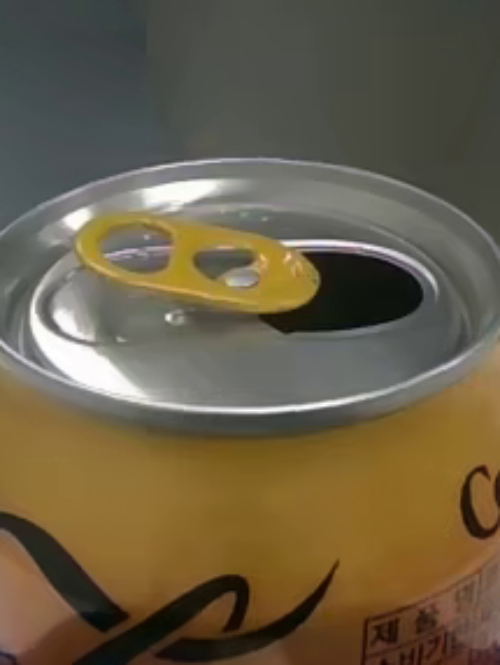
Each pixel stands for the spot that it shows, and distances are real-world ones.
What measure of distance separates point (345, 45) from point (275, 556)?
0.10 metres

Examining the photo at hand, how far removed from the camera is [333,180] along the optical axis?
11.4 centimetres

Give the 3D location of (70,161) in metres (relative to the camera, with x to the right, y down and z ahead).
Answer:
(-0.335, -0.321, 1.710)

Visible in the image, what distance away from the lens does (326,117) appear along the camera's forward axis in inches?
6.46

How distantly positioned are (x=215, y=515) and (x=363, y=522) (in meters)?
0.01

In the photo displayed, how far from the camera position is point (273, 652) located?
0.08 meters

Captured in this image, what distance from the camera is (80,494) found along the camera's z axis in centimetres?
8.3

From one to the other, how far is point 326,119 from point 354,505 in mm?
99

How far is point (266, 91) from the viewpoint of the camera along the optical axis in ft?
0.55

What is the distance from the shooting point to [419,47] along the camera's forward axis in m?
0.15

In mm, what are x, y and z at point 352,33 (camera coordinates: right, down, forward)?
(17, -50, 151)

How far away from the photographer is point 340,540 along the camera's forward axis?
8.1 cm

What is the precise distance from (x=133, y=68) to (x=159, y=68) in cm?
189.0

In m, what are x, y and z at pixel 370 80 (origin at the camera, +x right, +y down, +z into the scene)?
(0.021, -0.043, 0.155)

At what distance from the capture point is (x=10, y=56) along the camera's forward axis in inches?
80.42

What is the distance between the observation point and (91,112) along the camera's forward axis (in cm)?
185.0
